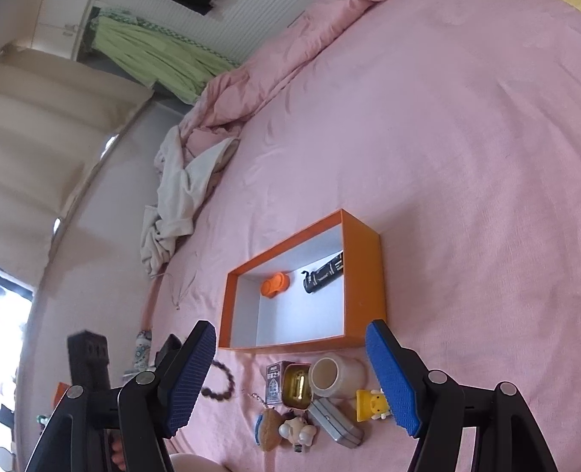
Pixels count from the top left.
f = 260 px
Question: Is it the white cloth at (179, 196) or the spot at pixel (475, 127) that's closer to the camera?
Answer: spot at pixel (475, 127)

Question: Along the viewing direction, how far away is the bunched duvet at (290, 51)? Use cm. Roughly is fine. Just the number.
Answer: 85

Question: I'd like the distance from the camera to the spot at pixel (416, 49). Use cm. Roughly is fine. Just the number.
Answer: 36

Question: Find the depth of the spot at pixel (362, 394). Use cm. Roughly is fine. Just the number.
Answer: 19

Question: What's the camera's distance to the spot at pixel (370, 341)? Use cm. Roughly is fine. Just the number.
Answer: 10

Question: Quick one: the spot at pixel (175, 253) nearer the lens than the spot at pixel (131, 108)?
Answer: Yes

Question: From the camera, how far is the spot at pixel (270, 305)? Use cm. Roughly is fine. Just the number.
Answer: 42

